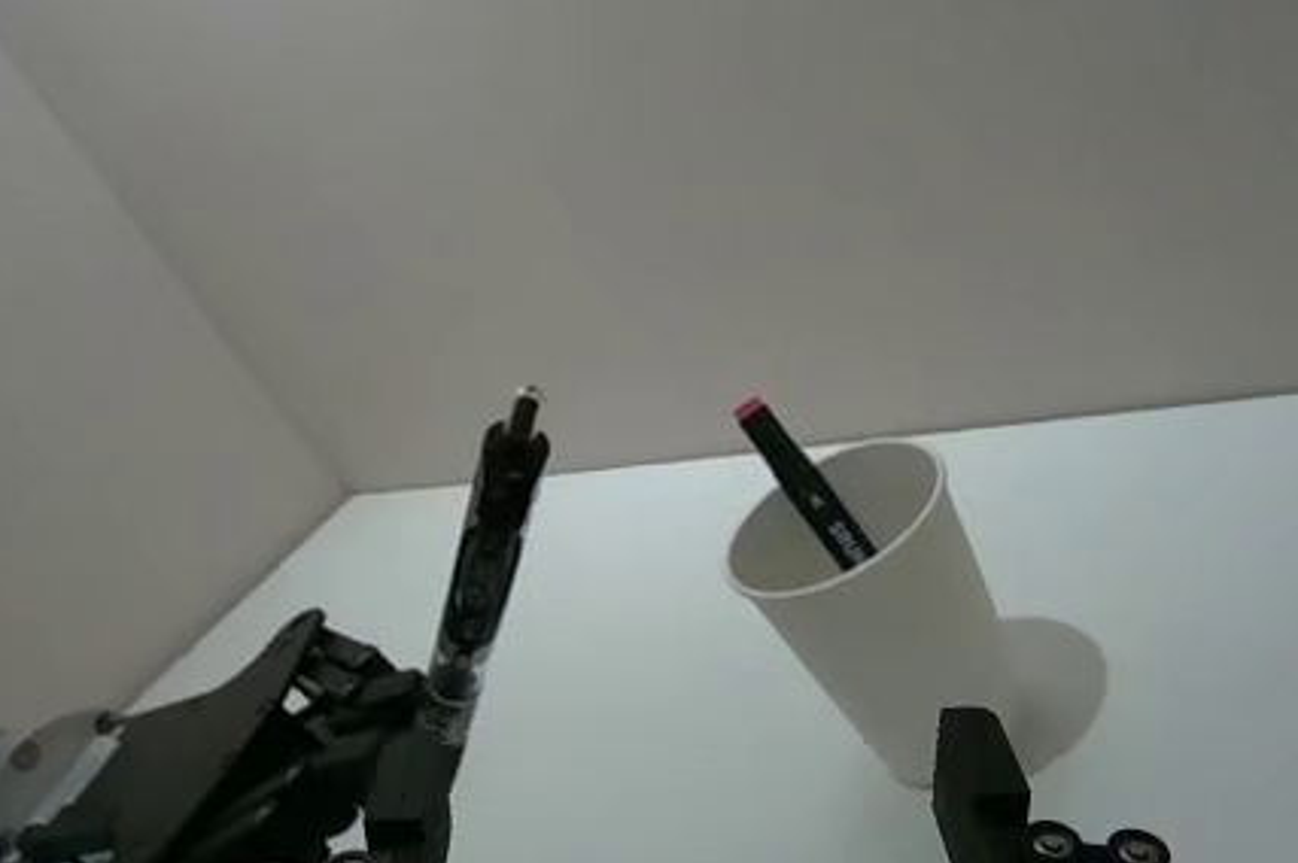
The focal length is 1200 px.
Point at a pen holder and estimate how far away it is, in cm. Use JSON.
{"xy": [895, 633], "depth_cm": 41.3}
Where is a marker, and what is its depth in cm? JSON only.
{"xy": [800, 481], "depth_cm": 45.5}
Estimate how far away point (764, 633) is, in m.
0.62
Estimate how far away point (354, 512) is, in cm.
107.0
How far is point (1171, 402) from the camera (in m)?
0.58
